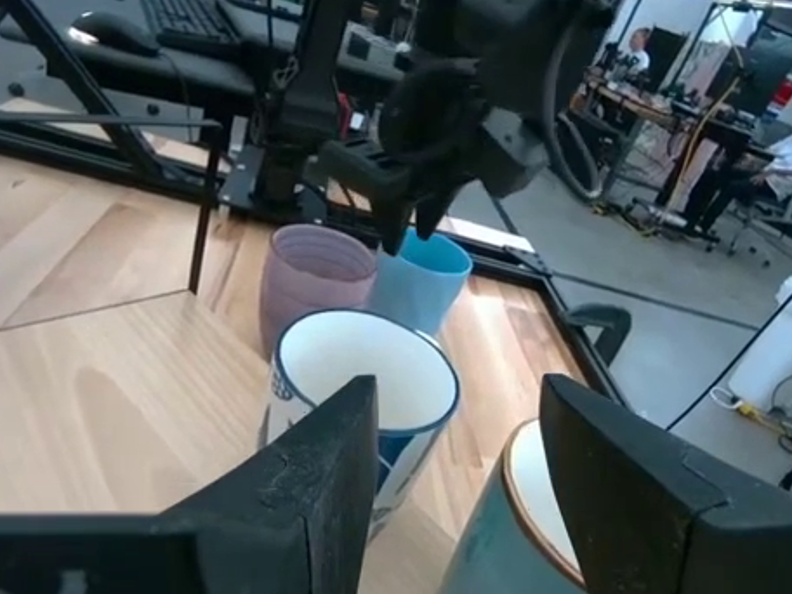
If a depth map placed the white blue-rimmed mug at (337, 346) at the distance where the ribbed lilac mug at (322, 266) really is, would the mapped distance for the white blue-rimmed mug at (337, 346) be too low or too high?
too high

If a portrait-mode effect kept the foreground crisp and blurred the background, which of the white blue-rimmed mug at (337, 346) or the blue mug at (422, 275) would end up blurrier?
the blue mug

